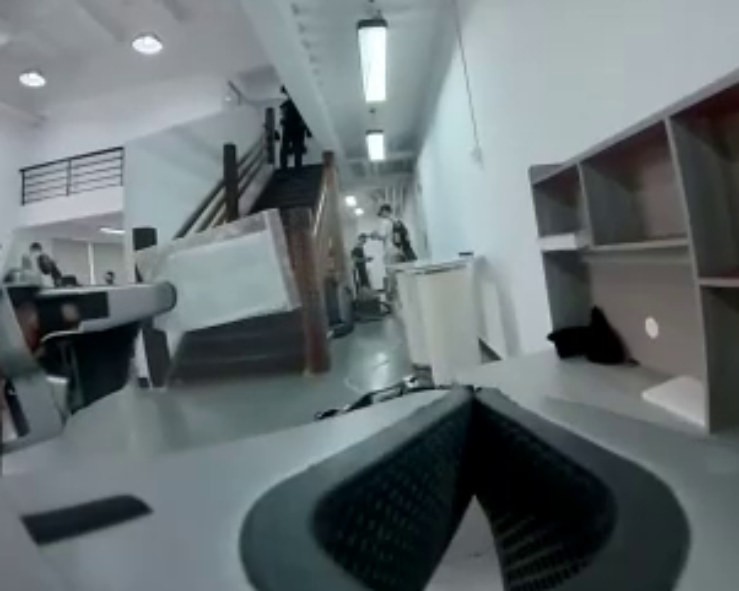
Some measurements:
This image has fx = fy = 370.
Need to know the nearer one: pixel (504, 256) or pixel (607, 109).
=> pixel (607, 109)
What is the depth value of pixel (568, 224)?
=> 3.4 feet
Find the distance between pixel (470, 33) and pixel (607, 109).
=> 4.8 feet
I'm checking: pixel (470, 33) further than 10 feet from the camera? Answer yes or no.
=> no
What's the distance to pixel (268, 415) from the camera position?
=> 7.8 feet
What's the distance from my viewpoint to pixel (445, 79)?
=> 8.4 feet
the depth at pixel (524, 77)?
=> 4.0 feet
